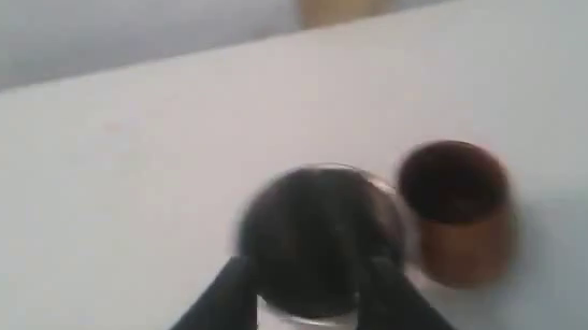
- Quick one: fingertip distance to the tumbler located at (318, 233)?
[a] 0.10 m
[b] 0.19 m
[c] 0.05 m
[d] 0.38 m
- b
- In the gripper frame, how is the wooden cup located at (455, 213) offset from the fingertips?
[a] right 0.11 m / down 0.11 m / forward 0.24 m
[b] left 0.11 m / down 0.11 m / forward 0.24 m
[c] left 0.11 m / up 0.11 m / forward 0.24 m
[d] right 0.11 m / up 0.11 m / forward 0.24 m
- a
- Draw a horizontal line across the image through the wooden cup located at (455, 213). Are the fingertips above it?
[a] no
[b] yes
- a
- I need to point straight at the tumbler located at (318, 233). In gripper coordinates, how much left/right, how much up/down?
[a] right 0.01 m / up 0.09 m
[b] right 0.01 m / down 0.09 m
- b
